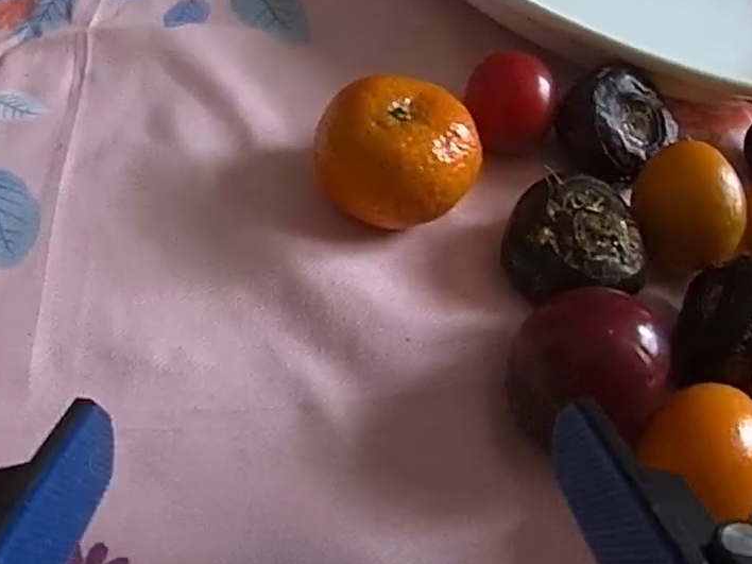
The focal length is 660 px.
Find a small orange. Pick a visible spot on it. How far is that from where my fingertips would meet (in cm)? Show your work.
Where the fingertips would meet: pixel (328, 399), depth ≈ 13.1 cm
Small orange: pixel (397, 151), depth ≈ 16.4 cm
Ahead = object depth − fingertip depth = 16.4 − 13.1 = 3.3 cm
Right of the fingertips ≈ 1.7 cm
Down from the fingertips ≈ -5.4 cm
Total distance = √(ahead² + right² + down²) = √(3.3² + 1.7² + (-5.4)²) = 6.6 cm
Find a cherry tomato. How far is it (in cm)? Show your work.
Location: (510, 94)
Opposite edges: (509, 51), (509, 153)
Size in the image = 153 − 51 = 102 px
Physical size ≈ 3.2 cm
Distance from the camera = focal length × physical size ÷ size in the image = 660 × 3.2 ÷ 102 = 20.7 cm
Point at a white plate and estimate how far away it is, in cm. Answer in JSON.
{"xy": [722, 3], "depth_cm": 26.4}
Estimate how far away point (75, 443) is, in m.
0.097
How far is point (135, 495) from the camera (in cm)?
13.6
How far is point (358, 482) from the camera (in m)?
0.142
